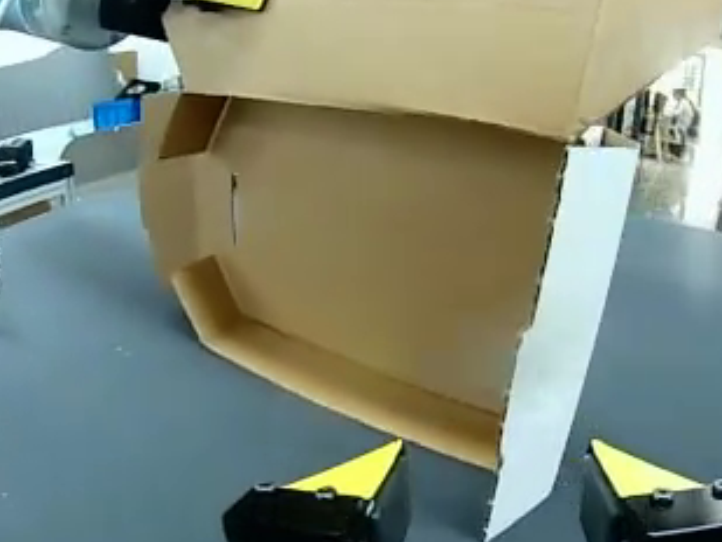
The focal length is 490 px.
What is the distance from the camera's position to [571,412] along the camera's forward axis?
0.154 metres

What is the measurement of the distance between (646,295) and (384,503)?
12.60 inches

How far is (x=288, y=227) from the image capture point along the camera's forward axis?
0.864 ft

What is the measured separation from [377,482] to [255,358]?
0.615 ft

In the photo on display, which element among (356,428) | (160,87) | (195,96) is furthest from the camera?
(160,87)

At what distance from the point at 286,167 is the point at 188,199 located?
0.087 meters

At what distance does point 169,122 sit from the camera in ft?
0.804

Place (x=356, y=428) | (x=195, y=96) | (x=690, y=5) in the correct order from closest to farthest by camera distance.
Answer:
(x=690, y=5)
(x=356, y=428)
(x=195, y=96)

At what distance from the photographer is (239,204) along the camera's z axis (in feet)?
0.923

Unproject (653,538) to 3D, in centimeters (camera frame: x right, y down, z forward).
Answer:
(4.4, 4.4, 6.0)

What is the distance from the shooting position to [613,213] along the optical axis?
0.434 ft

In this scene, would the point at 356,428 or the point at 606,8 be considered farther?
the point at 356,428

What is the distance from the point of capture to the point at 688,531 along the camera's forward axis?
5.8 centimetres

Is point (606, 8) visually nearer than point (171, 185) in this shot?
Yes

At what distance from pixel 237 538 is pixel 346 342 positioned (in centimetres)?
18.6

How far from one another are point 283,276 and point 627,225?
41.8 centimetres

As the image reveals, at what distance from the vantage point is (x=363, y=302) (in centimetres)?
24.7

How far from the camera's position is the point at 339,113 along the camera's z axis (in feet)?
0.728

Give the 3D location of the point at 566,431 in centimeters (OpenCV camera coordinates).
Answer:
(7.0, 5.7, 15.6)

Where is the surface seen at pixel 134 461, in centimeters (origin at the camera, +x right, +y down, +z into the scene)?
(-10.7, 8.1, 19.3)

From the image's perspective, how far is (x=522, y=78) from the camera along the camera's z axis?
13.2 centimetres

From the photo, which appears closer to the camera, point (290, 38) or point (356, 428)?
point (290, 38)
